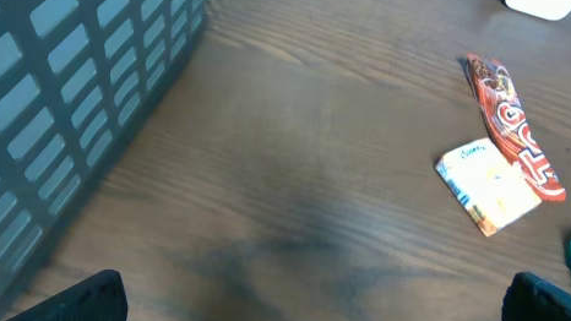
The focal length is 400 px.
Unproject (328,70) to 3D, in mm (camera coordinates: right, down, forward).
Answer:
(45, -91, 398)

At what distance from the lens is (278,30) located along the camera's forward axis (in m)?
0.419

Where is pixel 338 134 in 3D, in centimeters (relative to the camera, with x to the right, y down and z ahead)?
(4.9, -2.4, 36.0)

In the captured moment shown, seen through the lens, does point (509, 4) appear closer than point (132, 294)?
No

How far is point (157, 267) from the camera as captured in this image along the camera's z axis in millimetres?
283

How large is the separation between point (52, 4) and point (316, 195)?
0.720 feet

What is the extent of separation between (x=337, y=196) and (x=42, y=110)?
214 millimetres

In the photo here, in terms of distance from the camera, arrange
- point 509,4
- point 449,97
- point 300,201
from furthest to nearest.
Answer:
point 509,4
point 449,97
point 300,201

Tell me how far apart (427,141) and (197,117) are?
211 mm

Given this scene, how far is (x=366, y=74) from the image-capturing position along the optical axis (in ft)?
1.324

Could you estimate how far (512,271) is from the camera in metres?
0.313

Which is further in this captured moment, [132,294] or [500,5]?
[500,5]

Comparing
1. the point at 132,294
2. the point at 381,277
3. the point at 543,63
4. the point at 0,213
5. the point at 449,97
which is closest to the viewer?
the point at 0,213

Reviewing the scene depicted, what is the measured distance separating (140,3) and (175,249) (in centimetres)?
16.5

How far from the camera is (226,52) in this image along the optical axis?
1.289 feet

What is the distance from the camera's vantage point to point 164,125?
13.45 inches

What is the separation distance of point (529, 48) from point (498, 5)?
3.11 inches

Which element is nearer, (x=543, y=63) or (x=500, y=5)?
(x=543, y=63)

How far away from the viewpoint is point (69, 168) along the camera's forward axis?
24.5 cm

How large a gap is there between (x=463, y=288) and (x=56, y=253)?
296 mm

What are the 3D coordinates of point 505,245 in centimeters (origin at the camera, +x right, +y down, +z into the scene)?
(18.6, 7.2, 32.4)

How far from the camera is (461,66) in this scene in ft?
1.402

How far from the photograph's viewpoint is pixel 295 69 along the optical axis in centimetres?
39.4
